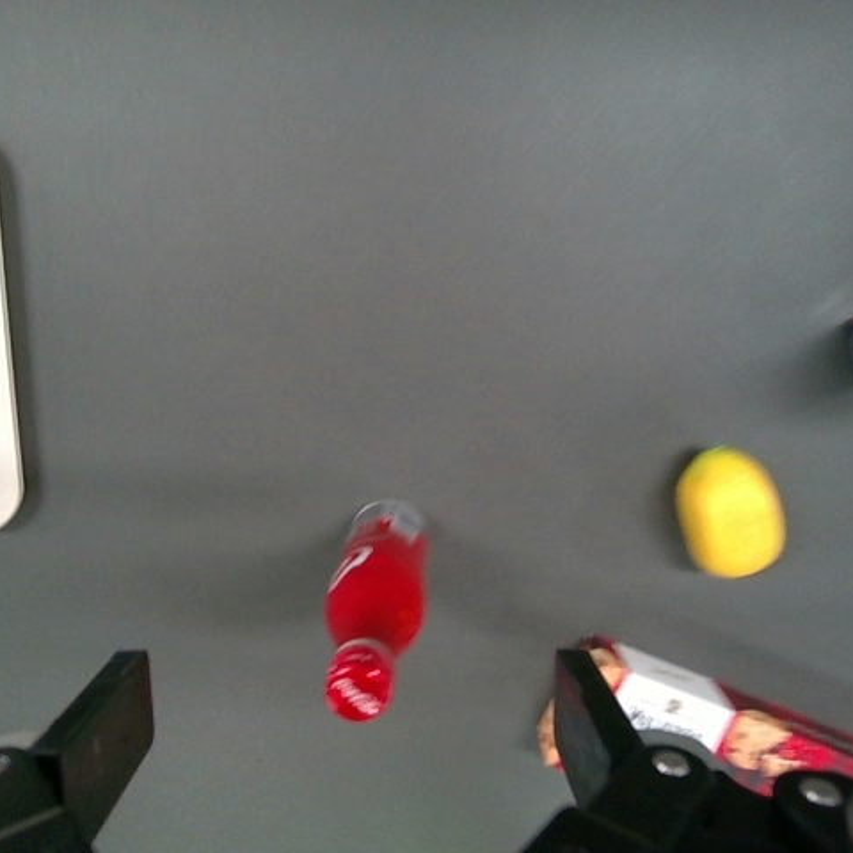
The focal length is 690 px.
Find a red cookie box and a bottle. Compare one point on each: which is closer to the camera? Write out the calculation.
Red cookie box: at (761, 741), depth ≈ 44.3 cm
Bottle: at (374, 599), depth ≈ 33.8 cm
Compare the depths: 33.8 < 44.3
Closer to the camera: bottle
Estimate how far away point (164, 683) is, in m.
0.493
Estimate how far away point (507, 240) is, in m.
0.424
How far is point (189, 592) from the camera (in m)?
0.478
